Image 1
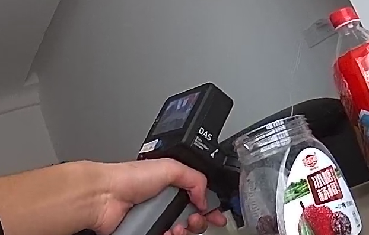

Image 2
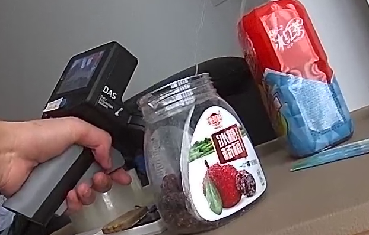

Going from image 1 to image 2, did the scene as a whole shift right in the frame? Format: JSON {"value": "no"}
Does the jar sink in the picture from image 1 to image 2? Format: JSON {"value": "no"}
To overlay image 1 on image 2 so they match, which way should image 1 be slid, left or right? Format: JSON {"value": "left"}
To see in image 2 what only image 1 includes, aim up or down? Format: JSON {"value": "up"}
